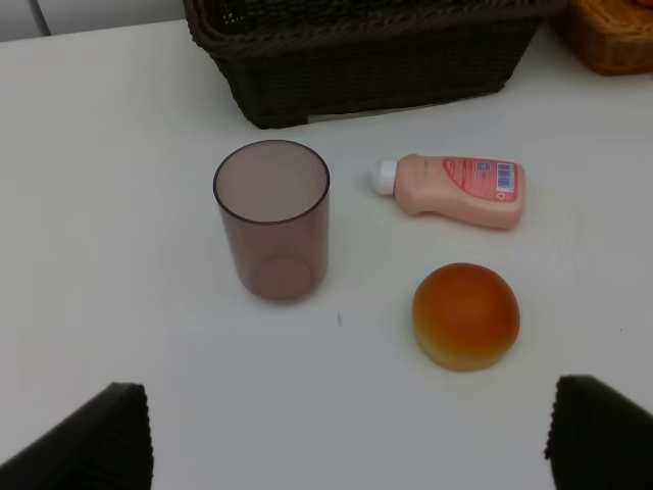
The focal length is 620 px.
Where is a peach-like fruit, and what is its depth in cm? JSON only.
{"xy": [466, 315], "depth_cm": 37.5}
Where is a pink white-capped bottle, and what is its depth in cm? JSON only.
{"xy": [454, 188], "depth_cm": 45.1}
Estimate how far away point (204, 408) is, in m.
0.384
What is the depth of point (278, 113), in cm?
51.7
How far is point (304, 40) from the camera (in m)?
0.445
